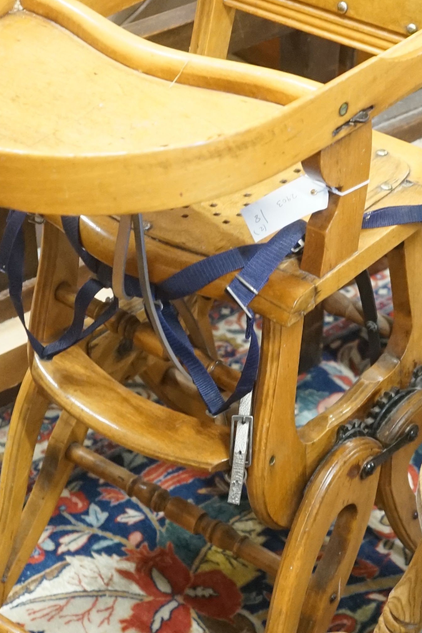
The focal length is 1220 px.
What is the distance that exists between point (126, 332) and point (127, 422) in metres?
0.24

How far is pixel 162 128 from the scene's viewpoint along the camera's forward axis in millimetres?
1063

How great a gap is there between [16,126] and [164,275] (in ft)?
0.92

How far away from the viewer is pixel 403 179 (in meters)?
1.41

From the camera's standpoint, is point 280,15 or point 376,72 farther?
point 280,15

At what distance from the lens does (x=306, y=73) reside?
199 centimetres

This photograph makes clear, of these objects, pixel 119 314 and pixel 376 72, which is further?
pixel 119 314

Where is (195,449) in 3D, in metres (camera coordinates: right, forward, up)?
(-0.02, 1.30, -0.14)

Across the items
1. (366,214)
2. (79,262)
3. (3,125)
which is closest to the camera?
(3,125)

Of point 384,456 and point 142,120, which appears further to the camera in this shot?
point 384,456

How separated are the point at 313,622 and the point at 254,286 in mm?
462

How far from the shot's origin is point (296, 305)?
3.96 ft

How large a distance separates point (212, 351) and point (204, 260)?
0.50 metres

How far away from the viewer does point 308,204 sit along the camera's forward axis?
119 cm

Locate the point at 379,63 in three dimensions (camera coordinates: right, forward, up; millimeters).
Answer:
(161, 1157, 243)

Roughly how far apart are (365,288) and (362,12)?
37 centimetres

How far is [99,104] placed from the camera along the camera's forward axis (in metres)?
1.10

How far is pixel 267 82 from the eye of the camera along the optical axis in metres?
1.12

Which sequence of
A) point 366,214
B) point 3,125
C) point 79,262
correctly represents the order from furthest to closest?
1. point 79,262
2. point 366,214
3. point 3,125

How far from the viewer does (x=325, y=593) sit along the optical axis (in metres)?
1.41

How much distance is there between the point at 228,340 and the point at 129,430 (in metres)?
0.88

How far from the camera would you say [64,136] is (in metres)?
1.05

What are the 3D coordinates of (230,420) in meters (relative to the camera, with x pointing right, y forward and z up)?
(0.02, 1.36, -0.12)
